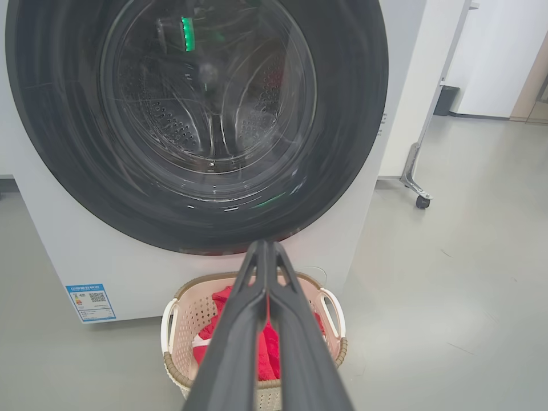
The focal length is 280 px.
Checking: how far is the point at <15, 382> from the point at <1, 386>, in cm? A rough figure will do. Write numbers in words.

two centimetres

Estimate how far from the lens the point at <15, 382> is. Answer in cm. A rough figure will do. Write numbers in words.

forty centimetres

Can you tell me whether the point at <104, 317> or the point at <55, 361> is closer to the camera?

the point at <55, 361>

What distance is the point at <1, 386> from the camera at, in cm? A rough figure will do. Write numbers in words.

thirty-nine centimetres

